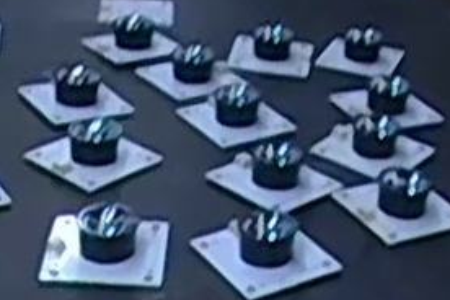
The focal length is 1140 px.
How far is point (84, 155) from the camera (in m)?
0.49
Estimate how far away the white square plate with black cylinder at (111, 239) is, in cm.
42.7
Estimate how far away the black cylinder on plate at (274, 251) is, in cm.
43.8
